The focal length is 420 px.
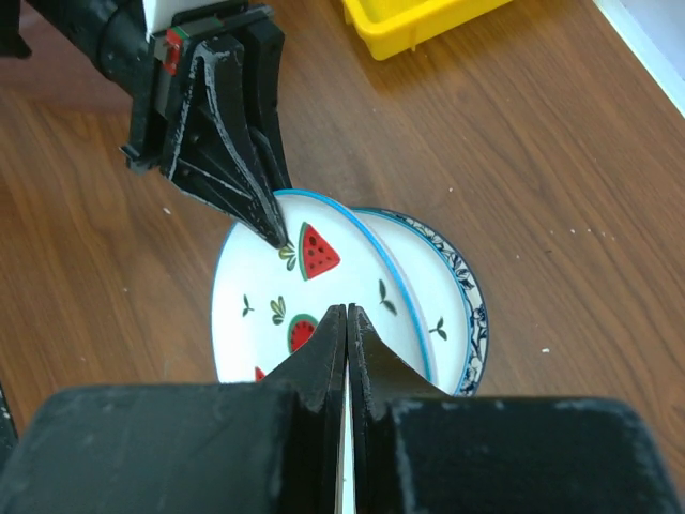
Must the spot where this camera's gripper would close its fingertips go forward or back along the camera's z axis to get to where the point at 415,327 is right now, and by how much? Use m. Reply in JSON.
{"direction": "forward", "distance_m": 0.045}

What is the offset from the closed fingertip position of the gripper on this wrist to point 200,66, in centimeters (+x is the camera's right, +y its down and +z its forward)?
(-6.8, -10.9, 4.4)

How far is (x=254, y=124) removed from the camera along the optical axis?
23.8 centimetres

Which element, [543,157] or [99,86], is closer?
[543,157]

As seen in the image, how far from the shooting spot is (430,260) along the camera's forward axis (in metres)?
0.350

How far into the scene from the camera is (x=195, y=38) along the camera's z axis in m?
0.183

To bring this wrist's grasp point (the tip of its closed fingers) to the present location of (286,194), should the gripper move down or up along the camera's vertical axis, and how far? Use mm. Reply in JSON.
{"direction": "up", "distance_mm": 59}

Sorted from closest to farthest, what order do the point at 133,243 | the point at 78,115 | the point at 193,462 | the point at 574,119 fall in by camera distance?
the point at 193,462
the point at 574,119
the point at 133,243
the point at 78,115

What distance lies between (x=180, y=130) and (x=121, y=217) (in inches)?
10.13

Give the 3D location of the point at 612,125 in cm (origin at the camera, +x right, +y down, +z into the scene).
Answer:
(24.6, -13.0, 39.1)

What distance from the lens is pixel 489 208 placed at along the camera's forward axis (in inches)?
15.39

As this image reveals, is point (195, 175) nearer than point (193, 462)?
No

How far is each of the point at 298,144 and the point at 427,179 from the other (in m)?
0.133

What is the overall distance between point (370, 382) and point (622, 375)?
367 millimetres

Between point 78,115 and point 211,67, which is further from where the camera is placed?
point 78,115

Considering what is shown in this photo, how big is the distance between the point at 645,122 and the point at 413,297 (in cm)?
34.5

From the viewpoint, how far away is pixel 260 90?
8.89 inches

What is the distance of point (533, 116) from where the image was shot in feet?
1.315

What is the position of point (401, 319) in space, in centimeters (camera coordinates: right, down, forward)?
(2.4, 2.7, 20.2)

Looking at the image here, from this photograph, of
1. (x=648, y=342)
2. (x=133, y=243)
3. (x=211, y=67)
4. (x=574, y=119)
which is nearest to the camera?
(x=211, y=67)

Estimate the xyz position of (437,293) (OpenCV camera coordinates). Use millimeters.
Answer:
(71, 25, 349)

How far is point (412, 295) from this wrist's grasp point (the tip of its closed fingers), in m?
0.057

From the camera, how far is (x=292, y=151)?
0.421 meters

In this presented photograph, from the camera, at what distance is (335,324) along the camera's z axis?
119 mm

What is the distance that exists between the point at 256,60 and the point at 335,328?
162mm

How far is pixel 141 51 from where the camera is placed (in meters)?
0.203

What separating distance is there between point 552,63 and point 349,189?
23.4cm
